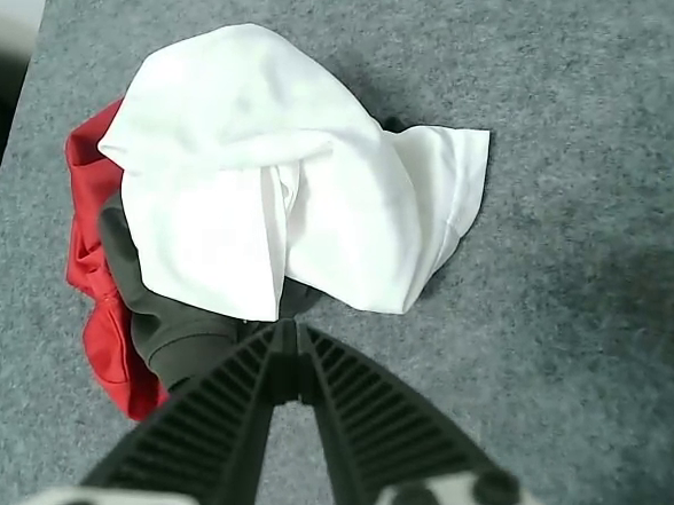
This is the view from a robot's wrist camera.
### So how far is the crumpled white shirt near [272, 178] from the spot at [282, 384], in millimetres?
around 150 millimetres

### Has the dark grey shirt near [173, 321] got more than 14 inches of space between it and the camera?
no

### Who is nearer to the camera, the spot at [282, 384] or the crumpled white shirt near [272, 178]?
the spot at [282, 384]

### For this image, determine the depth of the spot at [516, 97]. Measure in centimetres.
around 31.2 centimetres

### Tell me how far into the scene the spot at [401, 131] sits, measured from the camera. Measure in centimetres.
around 32.1 centimetres

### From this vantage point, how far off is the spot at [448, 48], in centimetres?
around 34.0 centimetres

